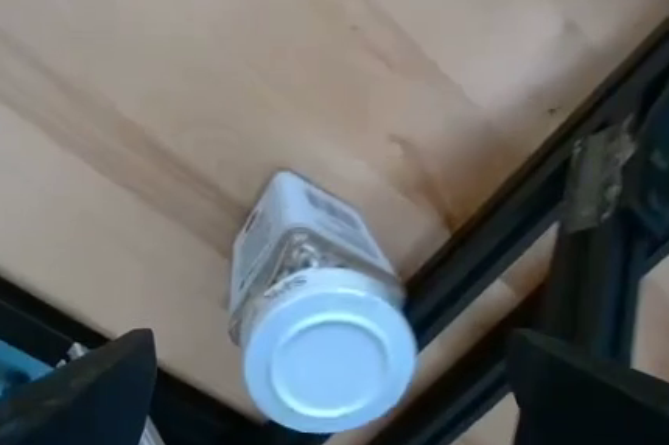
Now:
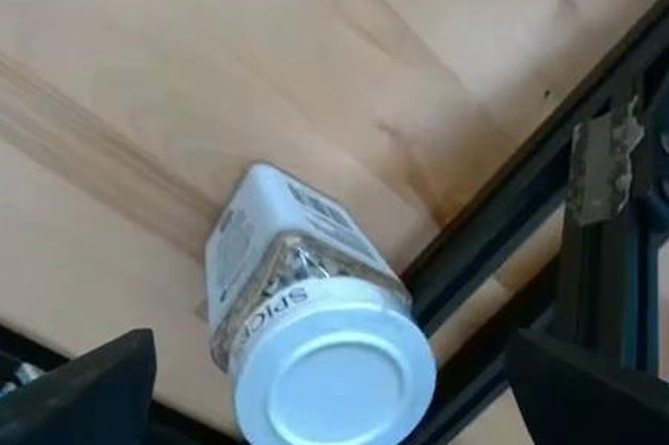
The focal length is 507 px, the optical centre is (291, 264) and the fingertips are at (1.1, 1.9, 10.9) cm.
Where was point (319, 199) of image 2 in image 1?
[335, 204]
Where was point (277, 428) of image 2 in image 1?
[279, 393]
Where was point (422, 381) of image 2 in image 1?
[401, 358]
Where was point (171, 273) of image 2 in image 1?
[201, 266]
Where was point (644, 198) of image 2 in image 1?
[631, 208]
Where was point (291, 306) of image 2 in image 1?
[292, 290]
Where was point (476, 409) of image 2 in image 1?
[481, 409]
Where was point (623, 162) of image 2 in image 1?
[613, 174]
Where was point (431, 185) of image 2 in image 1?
[442, 195]
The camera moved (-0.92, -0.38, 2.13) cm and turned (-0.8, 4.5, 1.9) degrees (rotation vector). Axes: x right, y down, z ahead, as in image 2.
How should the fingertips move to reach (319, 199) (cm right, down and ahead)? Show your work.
Match in image 1: (335, 204)
Lens distortion: small
Corrected for the turn = (335, 204) rotated by (0.8, -4.5, -1.9) degrees = (293, 196)
Shift in x = 293 - 319 = -26 px
Pixels from centre = 293 - 291 = 2 px
Depth = (focal length * move right - pixels from centre * move ahead) / shift = (507 * (-0.92) - 2 * 2.13) / (-26) = (-466.44 - 4.26) / (-26) = -470.7 / (-26) = 18.1 cm
Right of the camera = (x - centre x) * depth / focal length = (319 - 291) * 18.1 / 507 = 1.0 cm
Down from the camera = (y - centre y) * depth / focal length = (199 - 264) * 18.1 / 507 = -2.3 cm
From the fingertips = (right, down, depth) - fingertips = (1.0, -2.3, 18.1) - (1.1, 1.9, 10.9) = (-0.1, -4.2, 7.2) cm
Between the fingers? no
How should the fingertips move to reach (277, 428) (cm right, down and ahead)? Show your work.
Match in image 1: (279, 393)
Lens distortion: small
Corrected for the turn = (279, 393) rotated by (0.8, -4.5, -1.9) degrees = (243, 387)
Shift in y = 387 - 428 = -41 px
Pixels from centre = 387 - 264 = 123 px
Depth = (focal length * move down - pixels from centre * move ahead) / shift = (507 * (-0.38) - 123 * 2.13) / (-41) = (-192.66 - 261.99) / (-41) = -454.65 / (-41) = 11.1 cm
Right of the camera = (x - centre x) * depth / focal length = (277 - 291) * 11.1 / 507 = -0.3 cm
Down from the camera = (y - centre y) * depth / focal length = (428 - 264) * 11.1 / 507 = 3.6 cm
From the fingertips = (right, down, depth) - fingertips = (-0.3, 3.6, 11.1) - (1.1, 1.9, 10.9) = (-1.4, 1.7, 0.2) cm
Between the fingers? maybe
